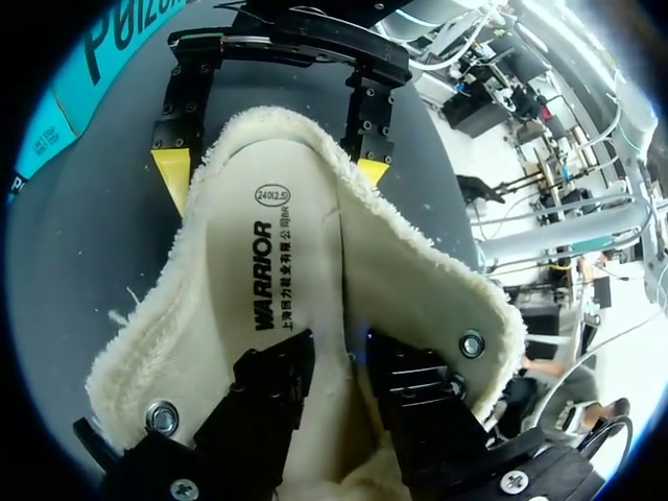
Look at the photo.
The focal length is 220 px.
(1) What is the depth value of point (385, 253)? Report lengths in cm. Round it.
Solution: 10 centimeters
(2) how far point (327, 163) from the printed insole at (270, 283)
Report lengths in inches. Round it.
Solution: 3 inches
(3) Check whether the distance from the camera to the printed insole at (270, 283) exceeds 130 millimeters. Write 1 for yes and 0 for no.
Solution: 0
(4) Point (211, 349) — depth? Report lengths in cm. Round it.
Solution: 8 centimeters
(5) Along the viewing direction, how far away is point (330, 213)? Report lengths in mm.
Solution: 109 millimeters
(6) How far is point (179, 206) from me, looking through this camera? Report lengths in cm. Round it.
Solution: 8 centimeters
